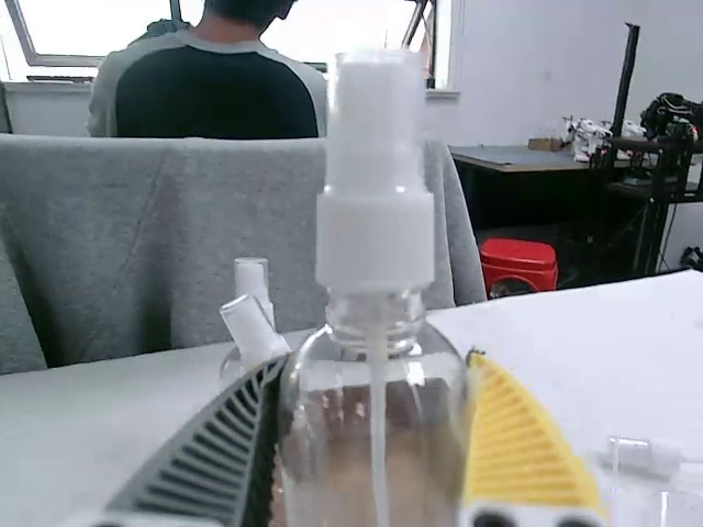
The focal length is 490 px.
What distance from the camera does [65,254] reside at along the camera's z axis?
47.1 centimetres

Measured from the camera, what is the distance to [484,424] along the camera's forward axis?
97mm

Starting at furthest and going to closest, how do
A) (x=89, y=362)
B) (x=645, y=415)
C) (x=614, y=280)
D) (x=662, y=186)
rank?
1. (x=614, y=280)
2. (x=662, y=186)
3. (x=89, y=362)
4. (x=645, y=415)

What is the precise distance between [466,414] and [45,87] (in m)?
2.555

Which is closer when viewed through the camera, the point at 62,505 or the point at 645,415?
the point at 62,505

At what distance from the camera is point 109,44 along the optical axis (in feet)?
7.382

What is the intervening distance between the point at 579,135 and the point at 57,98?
7.549 feet

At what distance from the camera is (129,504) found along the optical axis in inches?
2.91

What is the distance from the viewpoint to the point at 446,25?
2.384 m

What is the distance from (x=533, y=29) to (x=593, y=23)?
1.003ft

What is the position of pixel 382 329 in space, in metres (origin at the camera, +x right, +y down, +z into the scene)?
(0.006, 0.013, 0.100)

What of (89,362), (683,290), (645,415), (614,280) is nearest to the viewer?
(645,415)

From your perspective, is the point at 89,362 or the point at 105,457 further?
the point at 89,362

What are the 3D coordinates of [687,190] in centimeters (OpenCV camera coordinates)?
(129.8, -28.7, 193.0)

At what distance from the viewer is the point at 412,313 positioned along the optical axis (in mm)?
103

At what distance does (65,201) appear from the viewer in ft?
1.488

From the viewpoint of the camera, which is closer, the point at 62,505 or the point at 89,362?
the point at 62,505

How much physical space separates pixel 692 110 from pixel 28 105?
2.638m

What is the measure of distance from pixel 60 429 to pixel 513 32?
2.565m

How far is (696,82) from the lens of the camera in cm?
225.3

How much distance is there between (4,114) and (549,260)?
7.619ft

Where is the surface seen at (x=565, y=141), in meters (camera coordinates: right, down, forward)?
(1.003, -0.583, 2.353)

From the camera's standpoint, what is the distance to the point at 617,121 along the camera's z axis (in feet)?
6.655
